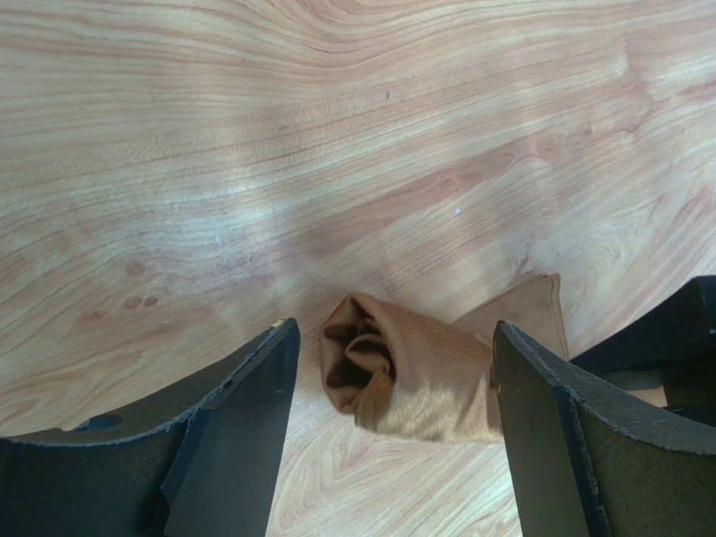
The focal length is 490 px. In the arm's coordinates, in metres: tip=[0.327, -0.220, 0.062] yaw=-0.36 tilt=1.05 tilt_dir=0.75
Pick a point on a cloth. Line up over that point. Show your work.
Cloth: at (406, 364)
Spot straight below the gripper: (312, 321)
Offset right in the image ≈ 0.023 m
Offset up in the image ≈ -0.015 m
Image right, in the arm's axes = (cos(yaw), sin(yaw)) = (cos(-0.36), sin(-0.36)) = (0.936, -0.352)
Image up, in the arm's axes = (-sin(yaw), cos(yaw)) = (0.352, 0.936)
Move = offset right × image right + offset up × image up = 0.023 × (0.936, -0.352) + (-0.015) × (0.352, 0.936) = (0.016, -0.022) m
New position = tip + move = (0.327, -0.220) + (0.016, -0.022) = (0.343, -0.242) m
Length of the move = √(0.016² + (-0.022)²) = 0.027 m
Lined up already (within 0.02 m)? 0.027 ≥ 0.02, so no
